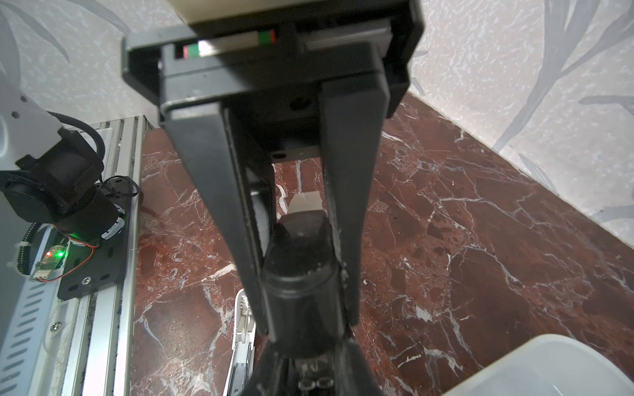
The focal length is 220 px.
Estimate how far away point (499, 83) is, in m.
0.486
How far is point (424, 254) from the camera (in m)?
0.337
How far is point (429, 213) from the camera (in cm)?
38.5
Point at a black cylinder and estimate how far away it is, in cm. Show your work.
Pixel: (300, 268)
Endpoints: (262, 289), (338, 281)
Size in the image = √((338 − 262)² + (289 − 281)²) = 76 px
True size ≈ 2.4 cm
Distance from the camera = focal length × true size ÷ size in the image = 220 × 2.4 ÷ 76 = 6.9 cm
